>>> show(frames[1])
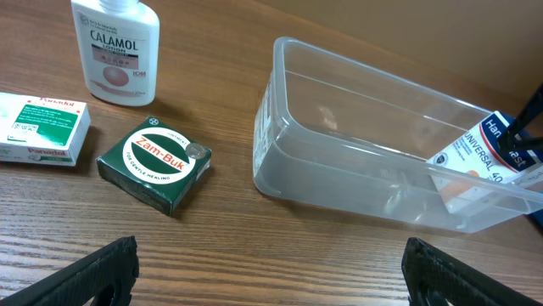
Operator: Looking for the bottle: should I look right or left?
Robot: left
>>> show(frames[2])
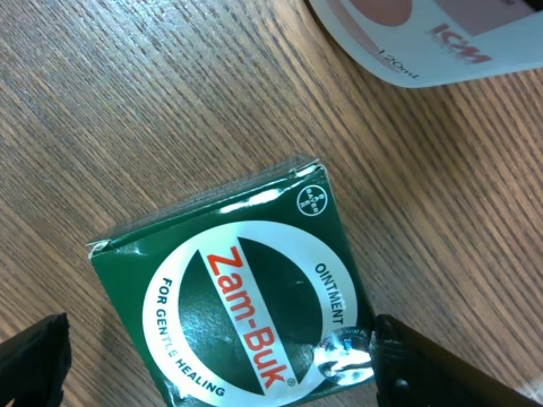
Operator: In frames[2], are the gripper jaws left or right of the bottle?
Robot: left
